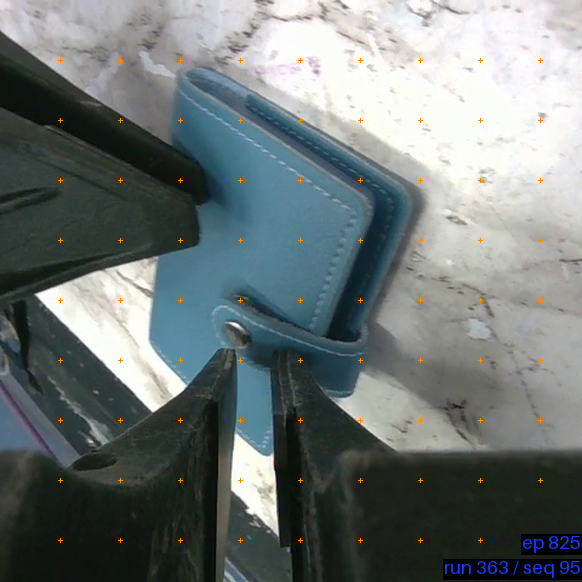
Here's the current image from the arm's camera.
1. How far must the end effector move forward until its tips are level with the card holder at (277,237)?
About 1.8 centimetres.
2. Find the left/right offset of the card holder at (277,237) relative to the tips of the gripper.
0.6 centimetres right.
